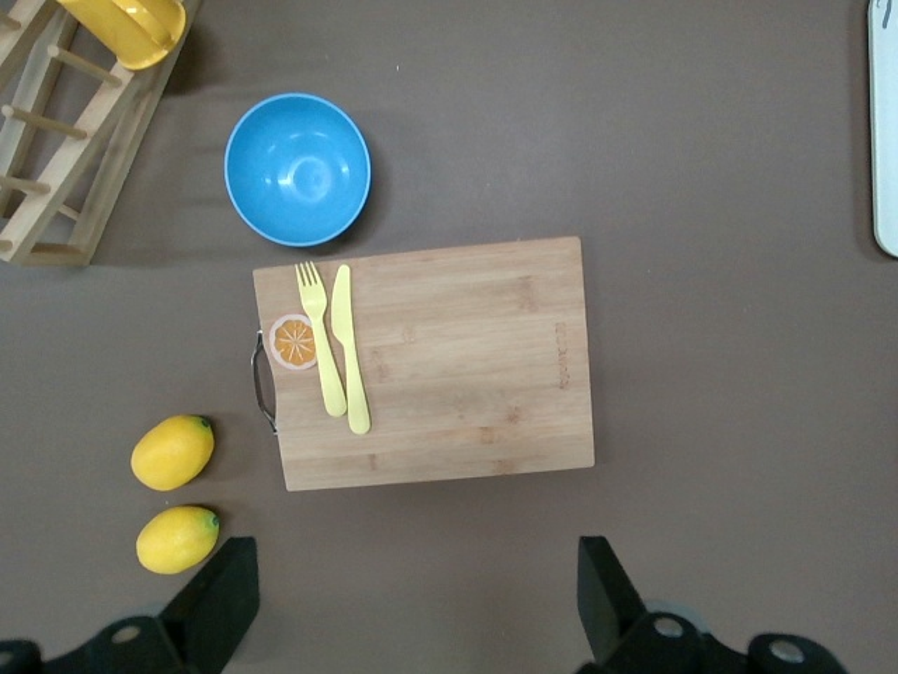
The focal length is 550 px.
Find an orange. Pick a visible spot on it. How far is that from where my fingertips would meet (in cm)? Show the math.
Where the fingertips would meet: at (419, 548), depth ≈ 16.4 cm
Orange: at (291, 343), depth ≈ 55.1 cm
Forward = object depth - fingertip depth = 55.1 - 16.4 = 38.7 cm
Right of the fingertips ≈ -15.5 cm
Down from the fingertips ≈ -6.2 cm
Distance = √(forward² + right² + down²) = √(38.7² + (-15.5)² + (-6.2)²) = 42.1 cm
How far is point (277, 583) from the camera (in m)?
0.609
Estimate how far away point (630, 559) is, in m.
0.593
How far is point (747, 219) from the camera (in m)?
0.538
